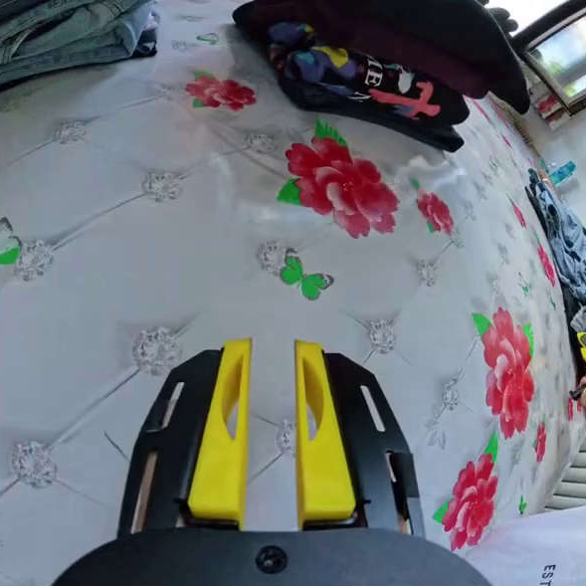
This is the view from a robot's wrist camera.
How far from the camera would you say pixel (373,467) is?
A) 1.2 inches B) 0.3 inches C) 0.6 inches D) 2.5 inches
D)

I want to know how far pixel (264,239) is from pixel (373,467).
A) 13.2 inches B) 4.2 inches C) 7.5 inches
C)

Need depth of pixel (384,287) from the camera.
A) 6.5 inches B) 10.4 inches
B)

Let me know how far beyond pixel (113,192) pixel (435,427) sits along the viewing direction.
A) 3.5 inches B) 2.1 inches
B)

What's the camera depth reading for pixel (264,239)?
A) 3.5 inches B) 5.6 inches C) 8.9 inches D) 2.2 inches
C)

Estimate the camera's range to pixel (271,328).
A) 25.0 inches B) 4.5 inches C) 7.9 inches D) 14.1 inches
C)

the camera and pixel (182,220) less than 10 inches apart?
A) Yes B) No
A)

